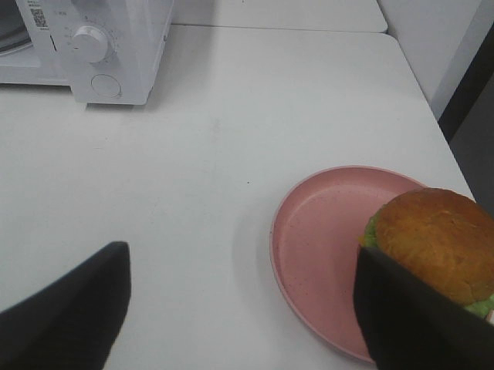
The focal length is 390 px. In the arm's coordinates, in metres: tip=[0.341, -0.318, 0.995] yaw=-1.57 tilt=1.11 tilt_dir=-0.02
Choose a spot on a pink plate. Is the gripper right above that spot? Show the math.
Pink plate: at (323, 232)
Going straight down, the gripper lands: below the image
Gap right in the image ≈ 0.097 m
Gap up in the image ≈ 0.168 m
Image right, in the arm's axes = (cos(yaw), sin(yaw)) = (cos(-1.57), sin(-1.57)) = (0.001, -1.000)
Image up, in the arm's axes = (-sin(yaw), cos(yaw)) = (1.000, 0.001)
Move = gap right × image right + gap up × image up = 0.097 × (0.001, -1.000) + 0.168 × (1.000, 0.001) = (0.168, -0.097) m
New position = tip + move = (0.341, -0.318) + (0.168, -0.097) = (0.509, -0.415) m
Length of the move = √(0.168² + (-0.097)²) = 0.194 m
Lined up (within 0.02 m)? 0.194 ≥ 0.02, so no
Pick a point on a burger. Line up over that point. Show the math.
Burger: at (436, 242)
Going straight down, the gripper lands: below the image
Gap right in the image ≈ 0.155 m
Gap up in the image ≈ 0.102 m
Image right, in the arm's axes = (cos(yaw), sin(yaw)) = (cos(-1.57), sin(-1.57)) = (0.001, -1.000)
Image up, in the arm's axes = (-sin(yaw), cos(yaw)) = (1.000, 0.001)
Move = gap right × image right + gap up × image up = 0.155 × (0.001, -1.000) + 0.102 × (1.000, 0.001) = (0.102, -0.155) m
New position = tip + move = (0.341, -0.318) + (0.102, -0.155) = (0.443, -0.473) m
Length of the move = √(0.102² + (-0.155)²) = 0.186 m
Lined up to begin with (within 0.02 m)? 0.186 ≥ 0.02, so no
